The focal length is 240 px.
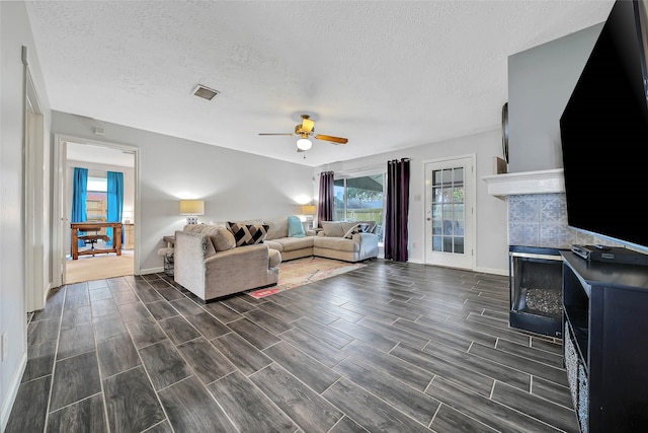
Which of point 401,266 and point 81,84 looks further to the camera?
point 401,266

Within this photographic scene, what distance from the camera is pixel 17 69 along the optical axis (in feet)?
4.86

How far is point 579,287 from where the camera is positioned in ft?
4.99

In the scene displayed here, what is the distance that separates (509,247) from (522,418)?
1.29m

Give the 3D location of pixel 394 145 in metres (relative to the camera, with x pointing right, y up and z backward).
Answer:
(1.40, 1.41, -4.88)

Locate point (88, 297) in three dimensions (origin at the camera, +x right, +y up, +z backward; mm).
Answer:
(-2788, -959, -2895)

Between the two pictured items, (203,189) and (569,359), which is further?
(203,189)

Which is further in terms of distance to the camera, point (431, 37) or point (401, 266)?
point (401, 266)

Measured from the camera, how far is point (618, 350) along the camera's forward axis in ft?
2.89

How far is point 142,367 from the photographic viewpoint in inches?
62.5

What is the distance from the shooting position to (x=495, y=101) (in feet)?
9.91

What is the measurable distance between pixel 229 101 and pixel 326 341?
112 inches

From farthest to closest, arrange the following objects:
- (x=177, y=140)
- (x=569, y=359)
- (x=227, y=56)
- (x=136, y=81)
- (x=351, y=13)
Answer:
1. (x=177, y=140)
2. (x=136, y=81)
3. (x=227, y=56)
4. (x=351, y=13)
5. (x=569, y=359)

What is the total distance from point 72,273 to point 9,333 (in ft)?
12.3

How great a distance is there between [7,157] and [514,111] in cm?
344

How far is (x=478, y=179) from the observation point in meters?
4.20

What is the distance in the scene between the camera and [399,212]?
5.12 metres

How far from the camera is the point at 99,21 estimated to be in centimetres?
177

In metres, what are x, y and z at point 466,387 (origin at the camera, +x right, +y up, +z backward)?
(0.81, -0.98, -1.40)

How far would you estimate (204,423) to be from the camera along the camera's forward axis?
3.82ft

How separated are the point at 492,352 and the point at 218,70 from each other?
130 inches

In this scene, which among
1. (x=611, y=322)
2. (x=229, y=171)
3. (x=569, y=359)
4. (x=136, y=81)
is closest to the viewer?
(x=611, y=322)

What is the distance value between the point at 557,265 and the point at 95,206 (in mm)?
9590
